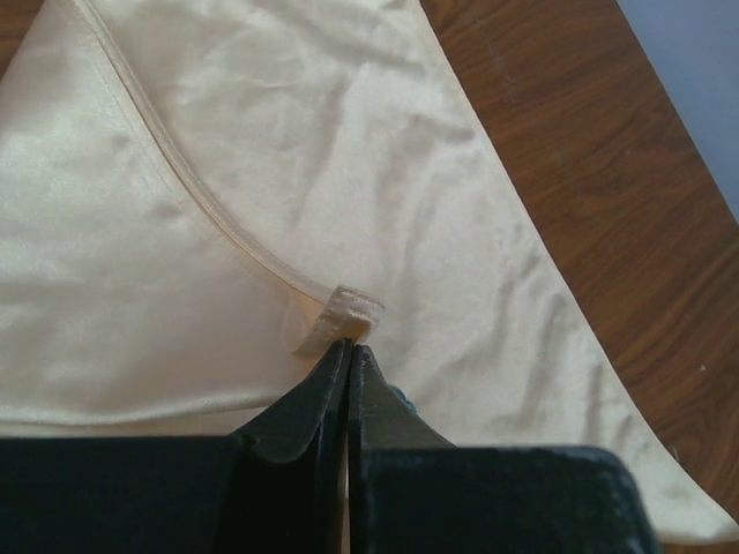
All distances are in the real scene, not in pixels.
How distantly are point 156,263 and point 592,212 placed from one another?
0.303 meters

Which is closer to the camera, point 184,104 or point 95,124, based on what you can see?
point 95,124

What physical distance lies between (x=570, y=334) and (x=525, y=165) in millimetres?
123

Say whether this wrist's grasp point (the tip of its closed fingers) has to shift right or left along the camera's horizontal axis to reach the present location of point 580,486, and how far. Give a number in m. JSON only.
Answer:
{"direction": "right", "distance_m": 0.022}

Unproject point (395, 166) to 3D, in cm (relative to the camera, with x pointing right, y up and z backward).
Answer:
(1.1, 6.9, -27.4)

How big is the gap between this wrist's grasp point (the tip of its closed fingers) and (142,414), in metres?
0.106

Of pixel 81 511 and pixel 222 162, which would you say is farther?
pixel 222 162

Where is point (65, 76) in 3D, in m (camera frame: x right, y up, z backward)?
(-0.143, 0.094, -0.204)

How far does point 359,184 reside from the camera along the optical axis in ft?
0.856

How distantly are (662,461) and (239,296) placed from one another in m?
0.300

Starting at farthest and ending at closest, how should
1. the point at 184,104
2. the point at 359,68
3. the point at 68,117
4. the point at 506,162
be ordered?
1. the point at 506,162
2. the point at 359,68
3. the point at 184,104
4. the point at 68,117

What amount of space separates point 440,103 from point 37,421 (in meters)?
0.278

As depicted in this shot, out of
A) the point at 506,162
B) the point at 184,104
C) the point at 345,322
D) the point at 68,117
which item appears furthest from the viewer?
the point at 506,162

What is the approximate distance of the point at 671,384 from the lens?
336 millimetres

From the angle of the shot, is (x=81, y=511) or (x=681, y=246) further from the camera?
(x=681, y=246)

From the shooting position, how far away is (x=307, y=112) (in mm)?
258

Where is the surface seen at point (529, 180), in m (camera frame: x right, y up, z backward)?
(0.109, 0.072, -0.322)

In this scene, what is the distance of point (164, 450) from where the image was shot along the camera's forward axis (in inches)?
1.30

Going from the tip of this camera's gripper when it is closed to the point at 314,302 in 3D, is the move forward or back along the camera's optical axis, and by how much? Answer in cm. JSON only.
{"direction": "forward", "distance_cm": 7.8}

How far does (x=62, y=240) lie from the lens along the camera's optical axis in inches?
7.43

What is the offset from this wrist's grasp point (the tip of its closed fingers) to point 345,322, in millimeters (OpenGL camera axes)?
(-2, 10, -6)

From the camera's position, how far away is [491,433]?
10.20 inches

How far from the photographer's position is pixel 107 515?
0.030 m

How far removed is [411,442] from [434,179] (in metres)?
0.232

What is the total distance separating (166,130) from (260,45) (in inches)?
3.09

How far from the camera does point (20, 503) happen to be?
3.0 centimetres

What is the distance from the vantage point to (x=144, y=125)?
21.4cm
